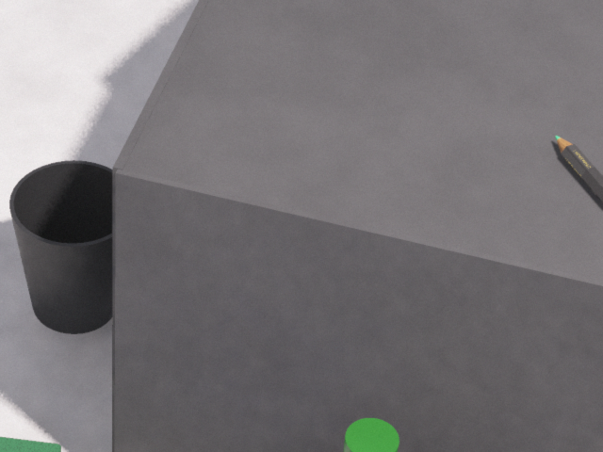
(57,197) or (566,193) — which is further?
(57,197)

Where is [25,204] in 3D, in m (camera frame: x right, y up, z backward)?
(-0.192, 0.015, -1.300)

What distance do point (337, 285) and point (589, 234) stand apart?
0.14 meters

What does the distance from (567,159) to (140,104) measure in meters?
0.54

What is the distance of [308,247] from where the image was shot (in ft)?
3.38

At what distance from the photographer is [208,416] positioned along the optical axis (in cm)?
114.9

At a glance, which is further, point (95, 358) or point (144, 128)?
point (95, 358)

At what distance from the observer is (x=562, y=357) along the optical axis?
1.04 metres

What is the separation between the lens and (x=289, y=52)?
1.12 metres

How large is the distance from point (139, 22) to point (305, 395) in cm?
56.8

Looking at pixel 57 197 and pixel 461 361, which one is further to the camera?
pixel 57 197

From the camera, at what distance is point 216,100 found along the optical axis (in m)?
1.08

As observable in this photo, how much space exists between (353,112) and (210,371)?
0.18 metres

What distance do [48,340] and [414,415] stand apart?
0.33m

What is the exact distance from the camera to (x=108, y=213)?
1.32m

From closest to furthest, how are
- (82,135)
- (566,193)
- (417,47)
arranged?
1. (566,193)
2. (417,47)
3. (82,135)

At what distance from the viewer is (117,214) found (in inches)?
41.42

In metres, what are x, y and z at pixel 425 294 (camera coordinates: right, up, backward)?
(0.068, -0.038, -1.032)

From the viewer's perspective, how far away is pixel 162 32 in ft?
5.19

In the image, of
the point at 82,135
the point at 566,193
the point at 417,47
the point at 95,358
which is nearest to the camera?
the point at 566,193

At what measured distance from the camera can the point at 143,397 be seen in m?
1.15

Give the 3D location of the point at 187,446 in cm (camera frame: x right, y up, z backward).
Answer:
(-7.2, -13.9, -117.4)

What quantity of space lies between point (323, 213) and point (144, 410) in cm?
21.6
